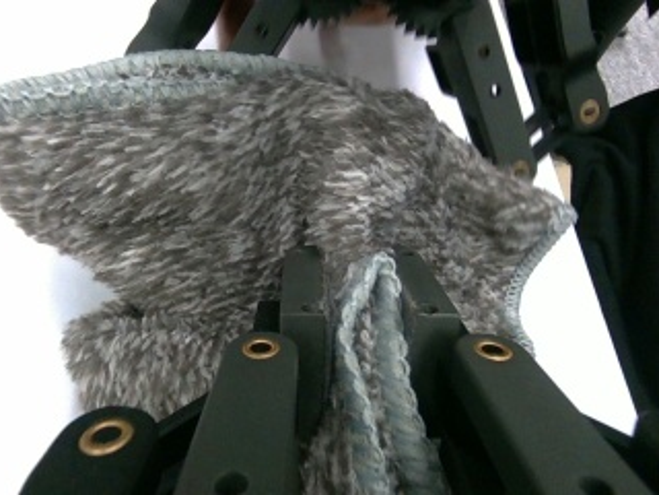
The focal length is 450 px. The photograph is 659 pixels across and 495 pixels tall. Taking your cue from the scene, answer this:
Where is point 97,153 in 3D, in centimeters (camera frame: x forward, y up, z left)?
(8.5, 1.8, 4.5)

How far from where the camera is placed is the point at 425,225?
0.327 ft

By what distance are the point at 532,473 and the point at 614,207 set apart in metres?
0.289

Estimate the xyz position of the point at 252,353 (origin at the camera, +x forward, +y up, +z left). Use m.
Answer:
(0.068, -0.016, 0.012)

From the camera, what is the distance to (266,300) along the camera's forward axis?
0.099 metres

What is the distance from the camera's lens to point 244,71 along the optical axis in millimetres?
92

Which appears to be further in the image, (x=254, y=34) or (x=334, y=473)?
(x=254, y=34)

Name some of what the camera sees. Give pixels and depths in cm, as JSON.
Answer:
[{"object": "cloth", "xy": [213, 176], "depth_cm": 9.3}]

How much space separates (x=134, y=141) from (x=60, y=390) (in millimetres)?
93

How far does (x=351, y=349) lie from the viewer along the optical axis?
0.077 m

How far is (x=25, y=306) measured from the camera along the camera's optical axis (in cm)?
14.3

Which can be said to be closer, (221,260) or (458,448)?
(458,448)

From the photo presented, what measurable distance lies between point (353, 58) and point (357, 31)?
0.017 metres

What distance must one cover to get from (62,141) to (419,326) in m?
0.074

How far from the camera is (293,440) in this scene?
55 millimetres

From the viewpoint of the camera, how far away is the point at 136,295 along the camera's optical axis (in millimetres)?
96

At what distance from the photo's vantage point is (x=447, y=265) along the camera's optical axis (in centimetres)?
10.1

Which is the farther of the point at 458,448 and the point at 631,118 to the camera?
the point at 631,118
